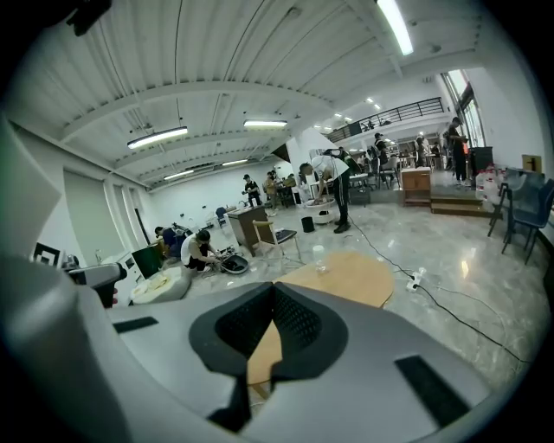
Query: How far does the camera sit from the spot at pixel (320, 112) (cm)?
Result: 293.3
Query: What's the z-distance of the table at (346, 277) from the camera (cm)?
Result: 61.9
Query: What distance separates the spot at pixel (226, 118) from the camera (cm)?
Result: 245.6
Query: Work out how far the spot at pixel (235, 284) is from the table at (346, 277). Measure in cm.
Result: 134.8
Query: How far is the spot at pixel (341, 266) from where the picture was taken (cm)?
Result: 70.9
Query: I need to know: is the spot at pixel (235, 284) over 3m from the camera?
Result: no
